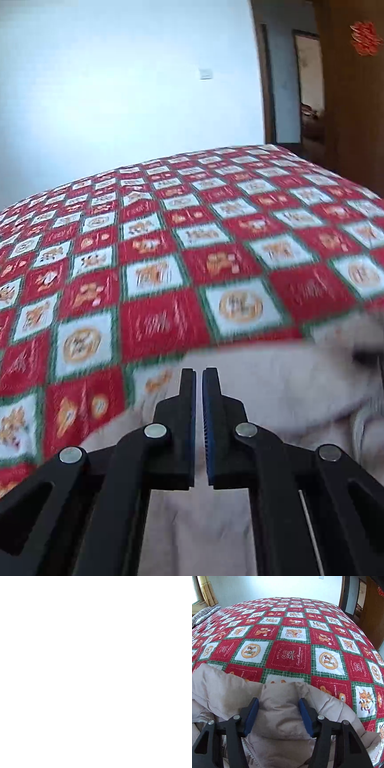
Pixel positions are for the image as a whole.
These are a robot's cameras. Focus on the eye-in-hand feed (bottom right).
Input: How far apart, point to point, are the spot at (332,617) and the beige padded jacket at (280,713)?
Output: 0.513 metres
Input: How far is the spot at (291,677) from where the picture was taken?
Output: 0.178 metres
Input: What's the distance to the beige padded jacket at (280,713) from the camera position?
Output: 0.098 metres
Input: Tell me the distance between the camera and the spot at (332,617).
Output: 0.381 metres
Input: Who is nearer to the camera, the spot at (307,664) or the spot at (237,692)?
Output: the spot at (237,692)
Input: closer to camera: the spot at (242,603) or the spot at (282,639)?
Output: the spot at (282,639)
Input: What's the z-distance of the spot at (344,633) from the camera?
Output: 0.290 metres
